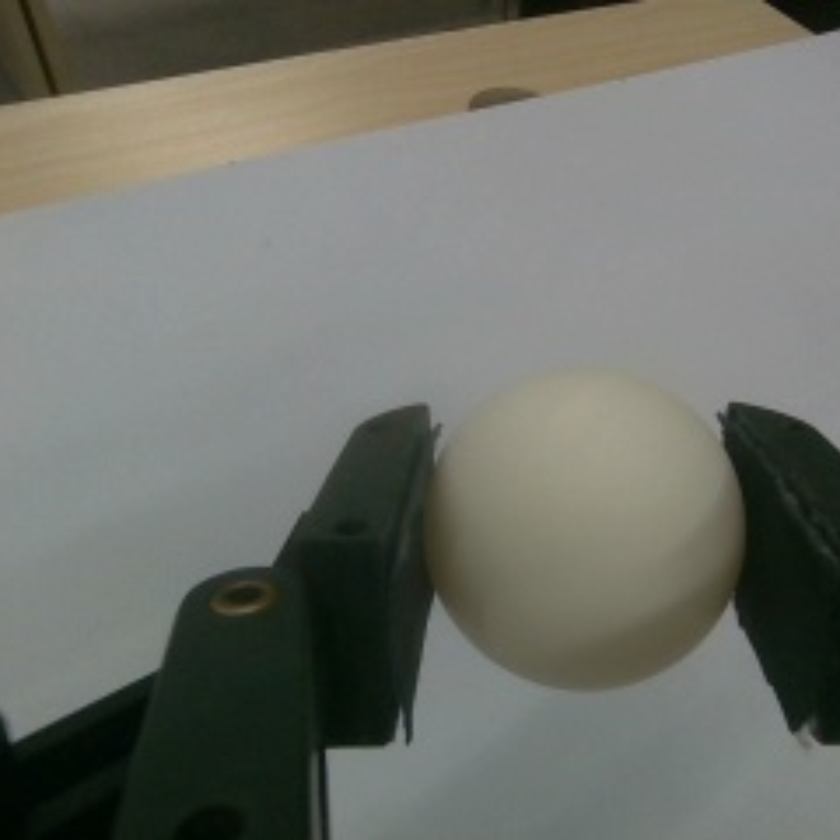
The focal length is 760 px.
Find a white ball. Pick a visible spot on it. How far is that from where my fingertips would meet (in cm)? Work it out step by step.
Where the fingertips would meet: pixel (569, 470), depth ≈ 11.4 cm
White ball: pixel (582, 498), depth ≈ 7.5 cm
Forward = object depth − fingertip depth = 7.5 − 11.4 = -3.9 cm
Right of the fingertips ≈ -0.2 cm
Down from the fingertips ≈ 0.0 cm
Total distance = √(forward² + right² + down²) = √((-3.9)² + (-0.2)² + 0.0²) = 3.9 cm
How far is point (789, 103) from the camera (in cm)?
37.8
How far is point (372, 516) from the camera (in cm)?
7.9
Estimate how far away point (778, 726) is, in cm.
19.0
